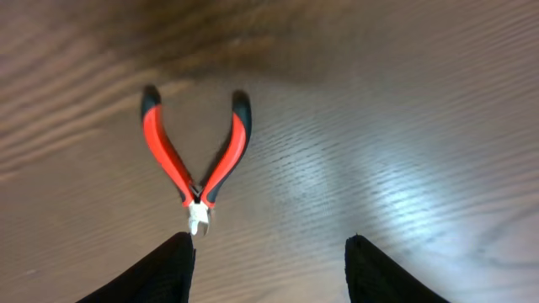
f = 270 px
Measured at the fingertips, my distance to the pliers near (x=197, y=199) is 11.8cm.
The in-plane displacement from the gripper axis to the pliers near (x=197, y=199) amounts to 5.4cm left and 4.7cm down.
